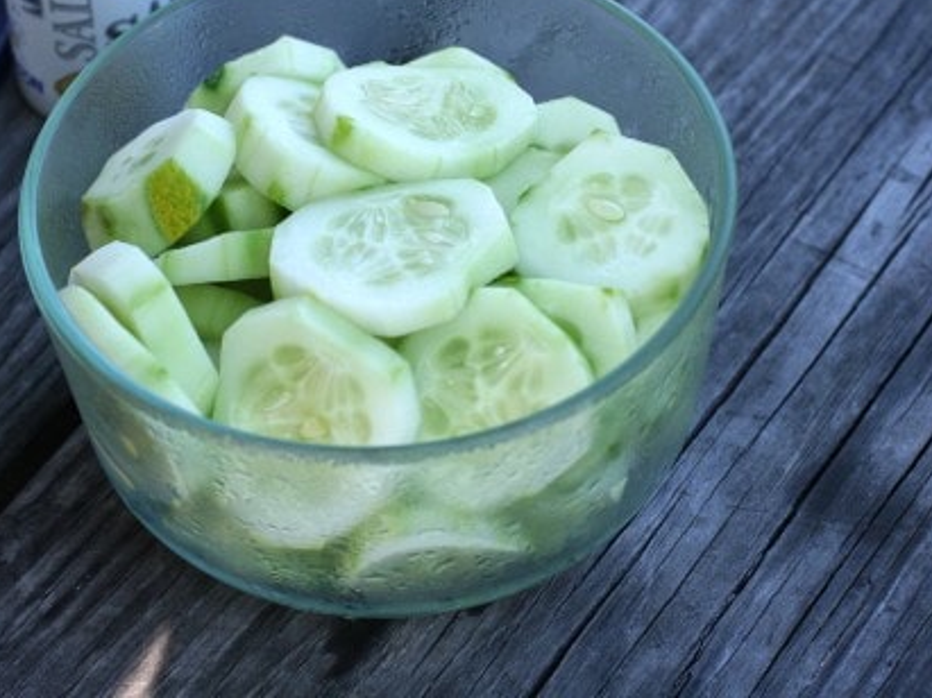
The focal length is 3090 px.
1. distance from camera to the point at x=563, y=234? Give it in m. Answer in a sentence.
It's 0.677 meters away.
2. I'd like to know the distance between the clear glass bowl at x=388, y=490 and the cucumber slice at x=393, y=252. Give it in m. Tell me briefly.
0.058 meters or so.
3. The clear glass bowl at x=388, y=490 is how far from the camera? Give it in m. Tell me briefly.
Estimated at 0.628 meters.
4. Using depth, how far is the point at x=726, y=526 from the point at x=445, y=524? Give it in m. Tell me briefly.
Somewhere around 0.088 meters.
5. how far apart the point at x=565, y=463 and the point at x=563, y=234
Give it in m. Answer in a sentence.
My estimate is 0.059 meters.
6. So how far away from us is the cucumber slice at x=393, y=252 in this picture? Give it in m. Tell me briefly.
0.660 meters.
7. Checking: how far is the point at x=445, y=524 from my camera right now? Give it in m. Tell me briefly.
Roughly 0.642 meters from the viewpoint.
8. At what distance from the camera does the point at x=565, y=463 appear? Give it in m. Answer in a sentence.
I'd estimate 0.641 meters.
